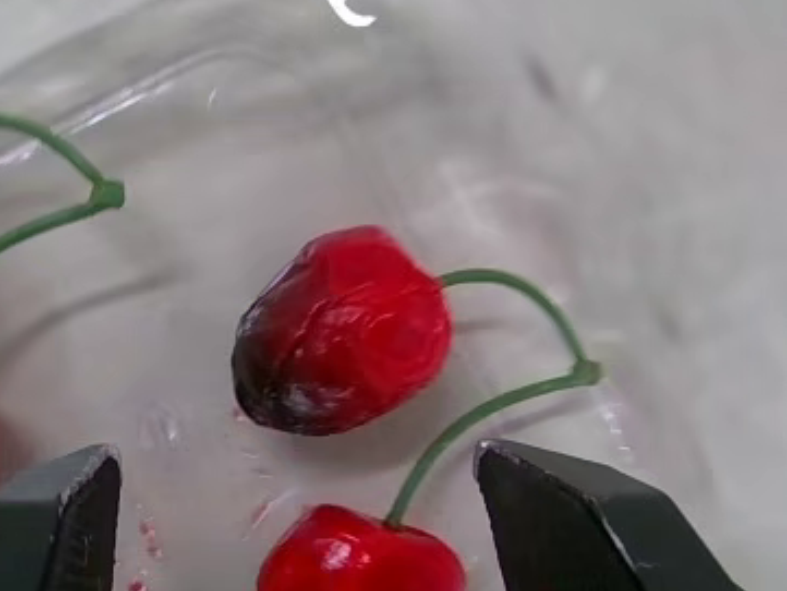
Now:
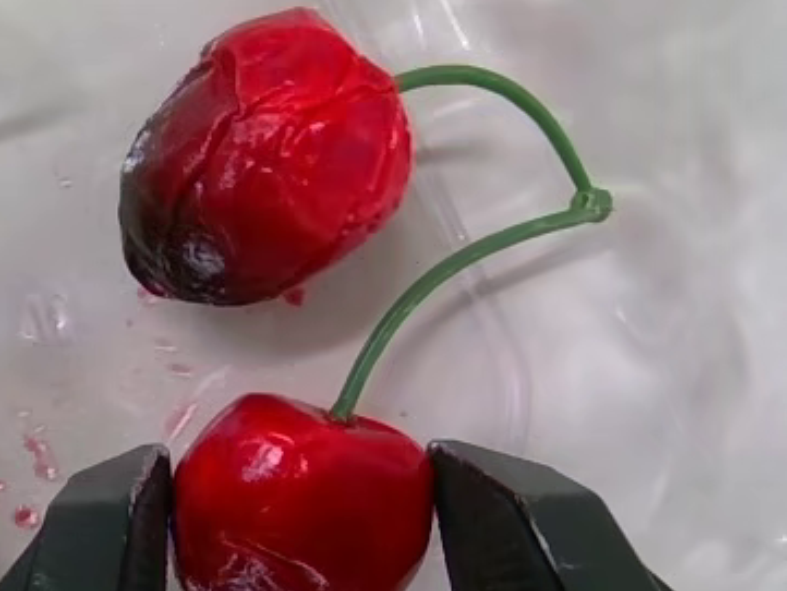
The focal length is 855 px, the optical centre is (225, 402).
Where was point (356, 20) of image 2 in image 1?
[397, 209]
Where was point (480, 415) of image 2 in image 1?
hidden
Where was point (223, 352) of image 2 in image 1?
[298, 465]
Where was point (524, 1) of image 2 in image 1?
[524, 199]
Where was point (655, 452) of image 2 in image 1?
hidden
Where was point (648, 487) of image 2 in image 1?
hidden
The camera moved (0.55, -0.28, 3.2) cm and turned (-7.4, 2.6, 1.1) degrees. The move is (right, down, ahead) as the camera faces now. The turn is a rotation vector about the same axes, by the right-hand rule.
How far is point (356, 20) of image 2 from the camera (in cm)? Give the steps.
In image 1: (397, 209)
Lens distortion: small
With the camera's turn undone = (397, 209) rotated by (7.4, -2.6, -1.1) degrees = (358, 88)
Disparity in y = 88 - 20 = 68 px
Pixels from centre = 88 - 402 = -314 px
Depth = (focal length * move down - pixels from centre * move ahead) / disparity = (855 * (-0.28) - (-314) * 3.2) / 68 = (-239.4 - (-1004.8)) / 68 = 765.4 / 68 = 11.3 cm
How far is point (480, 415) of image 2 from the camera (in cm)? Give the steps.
In image 1: hidden, so can't triangulate
Estimated depth: about 11.1 cm
